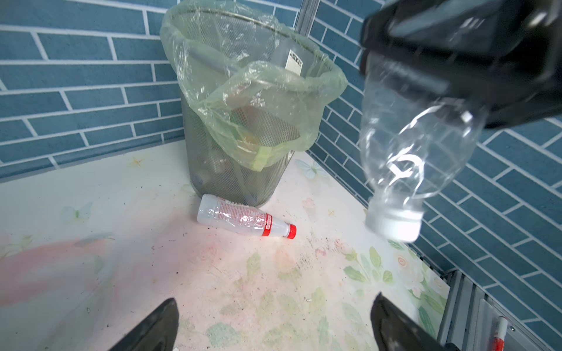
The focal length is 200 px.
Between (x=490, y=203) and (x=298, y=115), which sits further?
(x=490, y=203)

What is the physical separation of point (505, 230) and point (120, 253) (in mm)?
789

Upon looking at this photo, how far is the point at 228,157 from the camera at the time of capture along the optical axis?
0.338 metres

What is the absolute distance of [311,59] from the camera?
1.201 feet

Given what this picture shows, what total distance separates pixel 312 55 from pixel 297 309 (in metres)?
0.441

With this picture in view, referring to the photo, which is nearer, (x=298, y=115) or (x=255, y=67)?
(x=255, y=67)

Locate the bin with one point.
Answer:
[316, 76]

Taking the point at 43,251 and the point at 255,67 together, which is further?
the point at 43,251

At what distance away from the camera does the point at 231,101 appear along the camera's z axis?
21.1cm

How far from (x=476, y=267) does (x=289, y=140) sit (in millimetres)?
599

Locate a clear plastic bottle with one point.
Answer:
(410,145)

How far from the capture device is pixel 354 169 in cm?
65.0

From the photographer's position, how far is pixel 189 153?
410 mm

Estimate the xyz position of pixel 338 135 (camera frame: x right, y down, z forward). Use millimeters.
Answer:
(211, -171, 646)

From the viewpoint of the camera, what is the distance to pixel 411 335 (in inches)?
2.64

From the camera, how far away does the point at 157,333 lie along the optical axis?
0.075 meters

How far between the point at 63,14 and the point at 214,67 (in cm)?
28.5

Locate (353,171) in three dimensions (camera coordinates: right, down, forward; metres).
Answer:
(0.265, -0.062, 0.657)

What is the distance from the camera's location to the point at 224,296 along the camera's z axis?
34.3 cm
